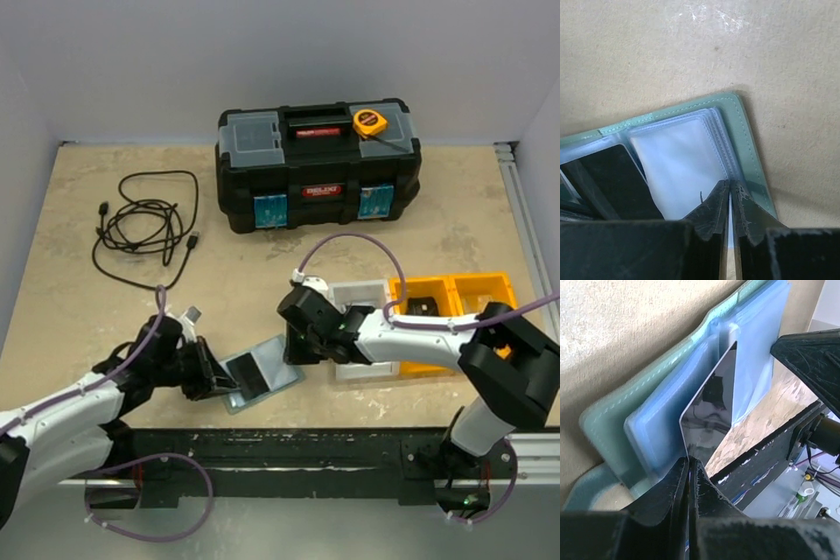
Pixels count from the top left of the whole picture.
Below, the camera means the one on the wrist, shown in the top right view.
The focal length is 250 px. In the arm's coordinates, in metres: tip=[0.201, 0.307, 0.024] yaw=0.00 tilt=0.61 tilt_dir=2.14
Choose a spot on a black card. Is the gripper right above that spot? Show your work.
Black card: pixel (608, 181)
Going straight down, the gripper lands at: (739, 178)
Offset right in the image ≈ -0.093 m
Offset up in the image ≈ -0.011 m
Image right, in the arm's axes = (cos(yaw), sin(yaw)) = (cos(0.00), sin(0.00)) = (1.000, 0.000)
Image up, in the arm's axes = (-sin(yaw), cos(yaw)) = (0.000, 1.000)
Move = offset right × image right + offset up × image up = -0.093 × (1.000, 0.000) + (-0.011) × (0.000, 1.000) = (-0.093, -0.011) m
Goal = tip + move = (0.201, 0.307) + (-0.093, -0.011) = (0.108, 0.296) m
Distance to move = √((-0.093)² + (-0.011)²) = 0.094 m
Lined up (within 0.02 m)? 0.094 ≥ 0.02, so no
